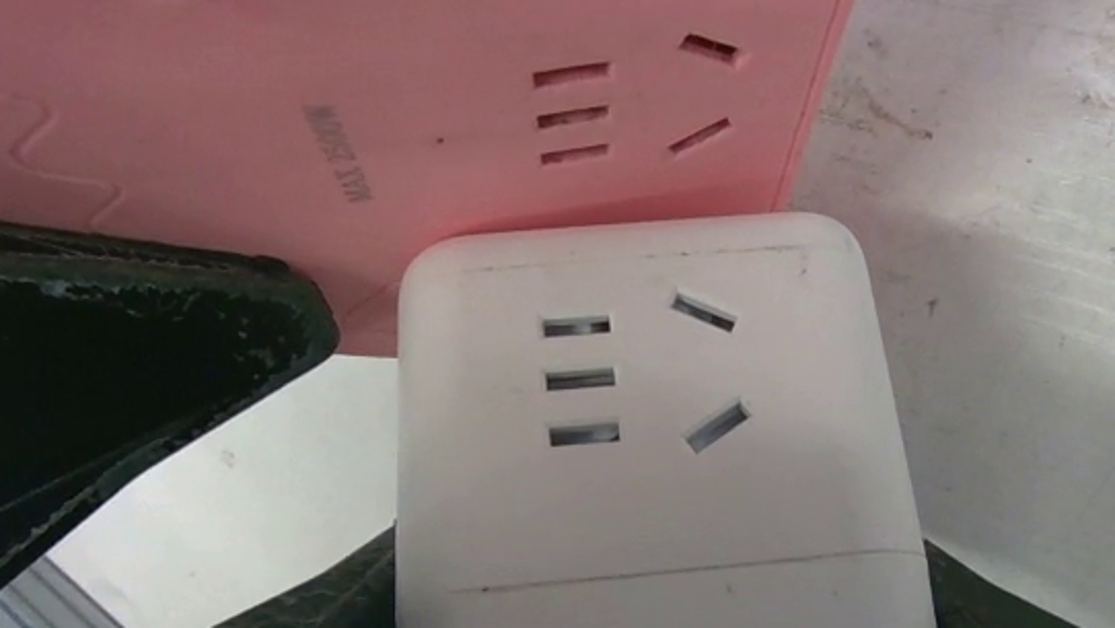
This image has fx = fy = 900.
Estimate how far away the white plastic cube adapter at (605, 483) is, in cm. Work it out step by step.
True size ≈ 5.4 cm
Edges: (398, 504), (903, 454)
Size in pixels = √((903 − 398)² + (504 − 454)²) = 507 px
Distance from the camera = focal length × true size ÷ size in pixels = 900 × 5.4 ÷ 507 = 9.6 cm
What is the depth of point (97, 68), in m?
0.078
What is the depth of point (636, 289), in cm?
10.3
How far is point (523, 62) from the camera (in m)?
0.087
